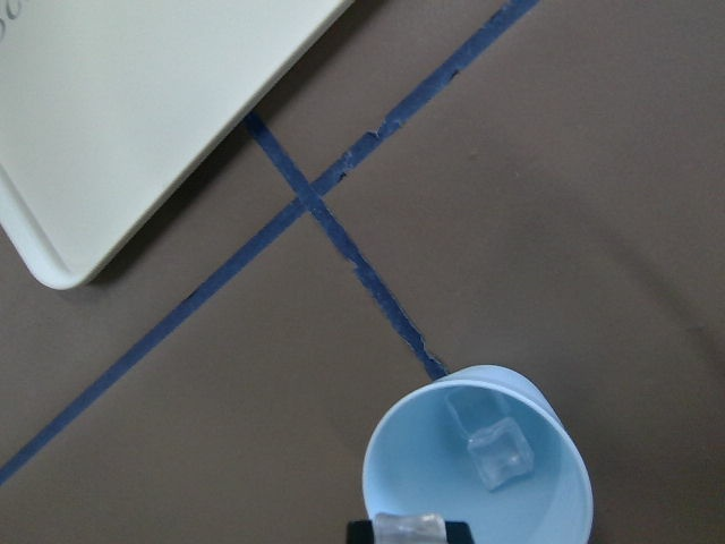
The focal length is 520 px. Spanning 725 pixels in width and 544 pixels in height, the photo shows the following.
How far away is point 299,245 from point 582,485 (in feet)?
0.583

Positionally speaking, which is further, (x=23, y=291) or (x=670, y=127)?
(x=23, y=291)

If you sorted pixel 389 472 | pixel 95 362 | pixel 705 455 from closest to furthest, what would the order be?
pixel 389 472 < pixel 705 455 < pixel 95 362

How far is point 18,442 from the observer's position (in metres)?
0.359

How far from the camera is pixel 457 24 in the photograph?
10.07 inches

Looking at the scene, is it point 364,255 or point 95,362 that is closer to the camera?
point 364,255

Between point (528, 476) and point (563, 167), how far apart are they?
0.142 meters

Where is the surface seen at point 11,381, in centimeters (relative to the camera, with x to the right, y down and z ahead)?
(-24.3, 7.7, 36.0)

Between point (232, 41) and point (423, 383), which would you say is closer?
point (423, 383)

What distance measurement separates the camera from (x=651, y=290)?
0.231m

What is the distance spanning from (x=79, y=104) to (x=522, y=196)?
0.914 feet

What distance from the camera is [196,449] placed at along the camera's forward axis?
312 millimetres

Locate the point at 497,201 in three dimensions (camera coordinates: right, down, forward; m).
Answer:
(0.064, -0.033, 0.252)

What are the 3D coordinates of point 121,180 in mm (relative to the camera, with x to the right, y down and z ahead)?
(-149, -55, 323)

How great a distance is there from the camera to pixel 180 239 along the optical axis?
31.1 centimetres

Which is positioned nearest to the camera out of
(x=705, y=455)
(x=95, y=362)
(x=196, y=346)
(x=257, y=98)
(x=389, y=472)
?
(x=389, y=472)

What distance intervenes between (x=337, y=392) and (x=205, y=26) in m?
0.220

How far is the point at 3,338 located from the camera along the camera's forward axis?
0.361m

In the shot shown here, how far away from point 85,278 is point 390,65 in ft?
0.735

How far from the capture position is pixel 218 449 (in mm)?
307

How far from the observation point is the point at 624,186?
0.767 feet

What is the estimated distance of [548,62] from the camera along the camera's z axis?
9.55 inches

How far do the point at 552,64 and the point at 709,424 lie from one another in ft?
0.572
